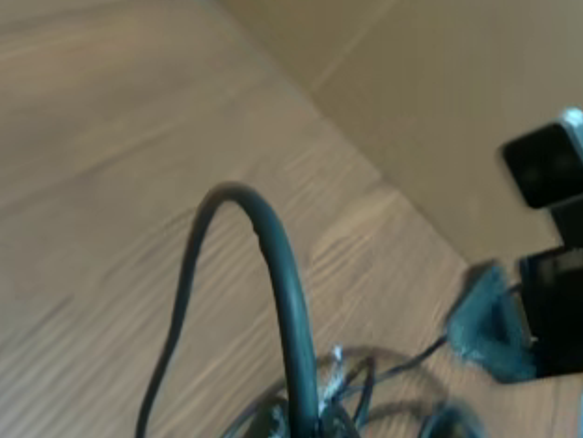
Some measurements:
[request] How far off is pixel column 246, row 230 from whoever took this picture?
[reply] 63.8 cm.
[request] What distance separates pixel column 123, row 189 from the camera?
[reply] 57.2 cm.
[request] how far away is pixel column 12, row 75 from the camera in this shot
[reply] 57.1 cm.
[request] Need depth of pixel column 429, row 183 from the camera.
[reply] 84.2 cm.
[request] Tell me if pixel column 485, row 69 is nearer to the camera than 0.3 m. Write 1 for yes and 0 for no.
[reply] 0
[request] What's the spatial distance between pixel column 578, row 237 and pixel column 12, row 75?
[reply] 50.7 cm.
